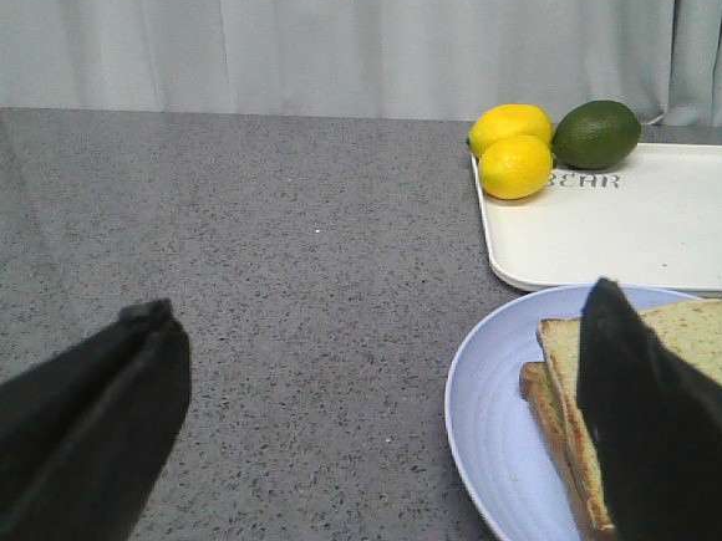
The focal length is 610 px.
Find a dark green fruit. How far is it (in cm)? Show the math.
Pixel: (598, 133)
Endpoints: (554, 134), (640, 134)
Apparent size = 640 - 554 = 86 px
True size ≈ 8.1 cm
Distance = focal length · true size / apparent size = 610 · 8.1 / 86 = 57.5 cm
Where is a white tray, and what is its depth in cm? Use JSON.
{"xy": [672, 210], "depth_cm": 54.7}
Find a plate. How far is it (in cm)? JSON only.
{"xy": [498, 417], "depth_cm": 33.1}
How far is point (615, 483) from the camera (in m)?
0.09
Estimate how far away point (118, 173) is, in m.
0.60
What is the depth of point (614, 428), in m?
0.09
